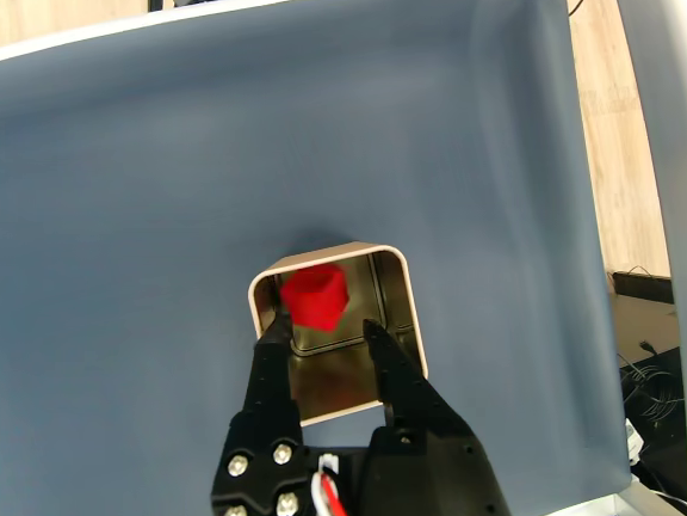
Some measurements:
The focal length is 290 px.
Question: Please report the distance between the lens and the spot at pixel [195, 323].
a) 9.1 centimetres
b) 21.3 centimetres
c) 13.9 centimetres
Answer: b

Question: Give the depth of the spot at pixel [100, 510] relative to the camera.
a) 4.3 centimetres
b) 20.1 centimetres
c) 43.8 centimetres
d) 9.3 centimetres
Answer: b

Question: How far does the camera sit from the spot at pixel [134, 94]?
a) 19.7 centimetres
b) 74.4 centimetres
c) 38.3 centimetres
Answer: a

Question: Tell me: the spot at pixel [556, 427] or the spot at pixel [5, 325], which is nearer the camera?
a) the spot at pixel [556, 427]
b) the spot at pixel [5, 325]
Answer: b

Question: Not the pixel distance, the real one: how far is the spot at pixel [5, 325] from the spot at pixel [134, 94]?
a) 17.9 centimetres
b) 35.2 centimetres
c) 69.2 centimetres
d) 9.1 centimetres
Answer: a

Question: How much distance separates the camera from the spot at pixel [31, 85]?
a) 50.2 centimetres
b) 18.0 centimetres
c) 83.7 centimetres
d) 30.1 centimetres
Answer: b

